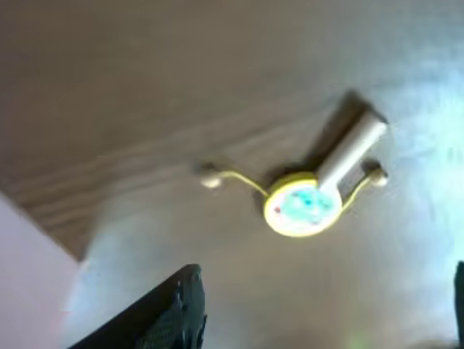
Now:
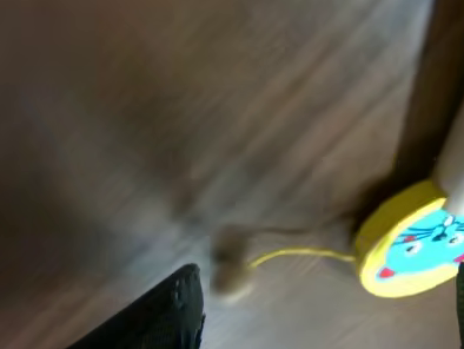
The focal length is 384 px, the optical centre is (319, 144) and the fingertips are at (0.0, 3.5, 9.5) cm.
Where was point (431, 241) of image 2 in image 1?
[304, 203]
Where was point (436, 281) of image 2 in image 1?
[300, 231]
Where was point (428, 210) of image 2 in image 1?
[307, 185]
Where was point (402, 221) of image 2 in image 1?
[294, 183]
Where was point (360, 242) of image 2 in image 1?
[272, 188]
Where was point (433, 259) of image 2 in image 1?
[302, 215]
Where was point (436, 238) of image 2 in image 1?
[307, 202]
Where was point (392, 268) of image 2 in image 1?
[281, 209]
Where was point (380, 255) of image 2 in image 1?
[279, 198]
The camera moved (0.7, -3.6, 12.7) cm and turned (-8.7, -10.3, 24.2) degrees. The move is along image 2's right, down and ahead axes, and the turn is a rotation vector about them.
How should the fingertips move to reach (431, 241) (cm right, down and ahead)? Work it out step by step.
Same point in image 1: (304, 203)
Lens distortion: small
Corrected for the turn = (304, 203) rotated by (8.7, 10.3, -24.2) degrees = (385, 133)
Shift in y = 133 - 241 = -108 px
Pixels from centre = 133 - 144 = -11 px
Depth = (focal length × move down - pixels from centre × move ahead) / shift = (384 × (-3.6) - (-11) × 12.7) / (-108) = (-1382.4 - (-139.7)) / (-108) = -1242.7 / (-108) = 11.5 cm
Right of the camera = (x - centre x) × depth / focal length = (431 - 319) × 11.5 / 384 = 3.4 cm
Down from the camera = (y - centre y) × depth / focal length = (241 - 144) × 11.5 / 384 = 2.9 cm
From the fingertips = (right, down, depth) - fingertips = (3.4, 2.9, 11.5) - (0.0, 3.5, 9.5) = (3.4, -0.6, 2.0) cm
Between the fingers? no
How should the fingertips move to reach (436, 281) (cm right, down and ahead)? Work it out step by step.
Same point in image 1: (300, 231)
Lens distortion: small
Corrected for the turn = (300, 231) rotated by (8.7, 10.3, -24.2) degrees = (392, 159)
Shift in y = 159 - 281 = -122 px
Pixels from centre = 159 - 144 = 15 px
Depth = (focal length × move down - pixels from centre × move ahead) / shift = (384 × (-3.6) - 15 × 12.7) / (-122) = (-1382.4 - 190.5) / (-122) = -1572.9 / (-122) = 12.9 cm
Right of the camera = (x - centre x) × depth / focal length = (436 - 319) × 12.9 / 384 = 3.9 cm
Down from the camera = (y - centre y) × depth / focal length = (281 - 144) × 12.9 / 384 = 4.6 cm
From the fingertips = (right, down, depth) - fingertips = (3.9, 4.6, 12.9) - (0.0, 3.5, 9.5) = (3.9, 1.1, 3.4) cm
Between the fingers? no
